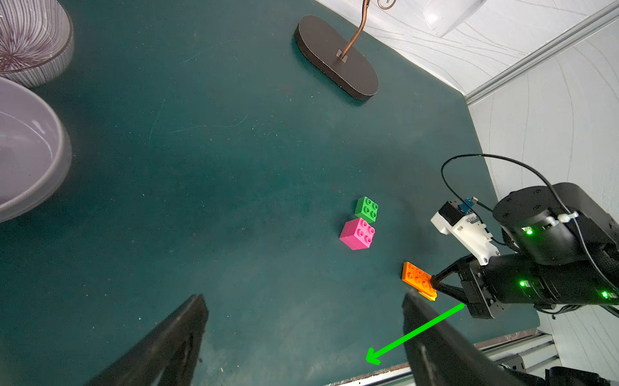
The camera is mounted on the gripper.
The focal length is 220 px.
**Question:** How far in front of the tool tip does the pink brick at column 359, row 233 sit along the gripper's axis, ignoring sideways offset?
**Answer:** 190 millimetres

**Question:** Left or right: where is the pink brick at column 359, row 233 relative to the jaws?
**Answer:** right

